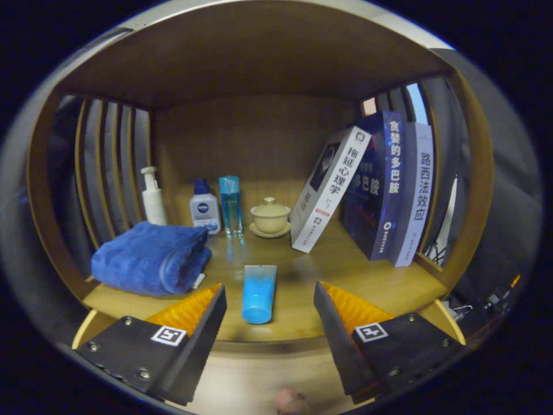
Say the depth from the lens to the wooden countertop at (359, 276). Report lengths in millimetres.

235 millimetres.

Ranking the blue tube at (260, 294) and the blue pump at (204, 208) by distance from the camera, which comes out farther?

The blue pump.

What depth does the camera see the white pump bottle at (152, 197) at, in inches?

12.9 inches.

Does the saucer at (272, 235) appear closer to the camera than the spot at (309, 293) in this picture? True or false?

False.

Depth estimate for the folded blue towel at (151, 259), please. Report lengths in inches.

7.2 inches.

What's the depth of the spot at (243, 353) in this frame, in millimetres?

123 millimetres.

